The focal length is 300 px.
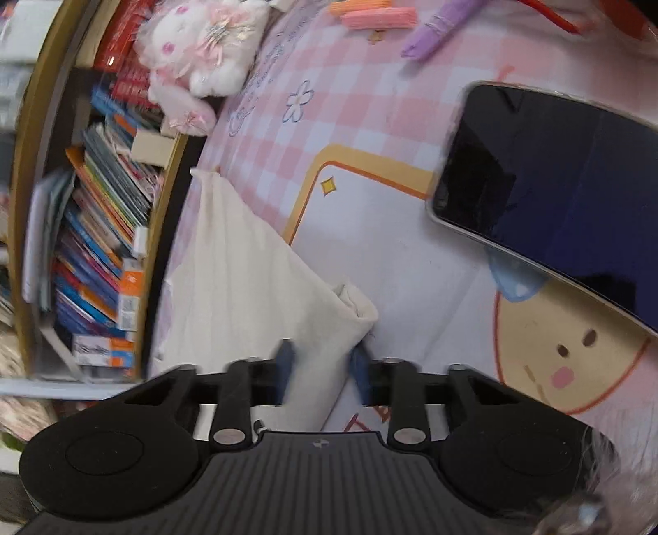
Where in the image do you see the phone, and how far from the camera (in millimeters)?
(554, 197), 88 millimeters

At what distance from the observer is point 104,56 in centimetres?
33.6

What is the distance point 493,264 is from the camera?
0.116 m

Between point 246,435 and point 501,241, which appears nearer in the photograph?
point 246,435

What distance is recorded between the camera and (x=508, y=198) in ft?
0.341

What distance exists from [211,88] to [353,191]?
1.044 ft

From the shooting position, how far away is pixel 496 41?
0.355 feet

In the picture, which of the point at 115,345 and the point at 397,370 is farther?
the point at 115,345

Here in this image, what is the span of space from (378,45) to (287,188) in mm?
139

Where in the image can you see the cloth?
(246, 280)

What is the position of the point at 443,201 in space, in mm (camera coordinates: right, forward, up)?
(57, 128, 33)

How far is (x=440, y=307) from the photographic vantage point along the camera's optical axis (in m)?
0.134

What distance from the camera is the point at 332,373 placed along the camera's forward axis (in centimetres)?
14.6

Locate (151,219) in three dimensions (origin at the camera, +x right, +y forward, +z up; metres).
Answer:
(-0.320, 0.524, 0.106)

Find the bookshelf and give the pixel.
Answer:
[98, 230]

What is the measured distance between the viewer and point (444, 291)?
0.439 feet

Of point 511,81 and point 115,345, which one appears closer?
point 511,81

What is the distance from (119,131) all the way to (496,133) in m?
0.575

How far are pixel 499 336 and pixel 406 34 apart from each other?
19.7 centimetres

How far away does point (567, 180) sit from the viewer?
8.3cm
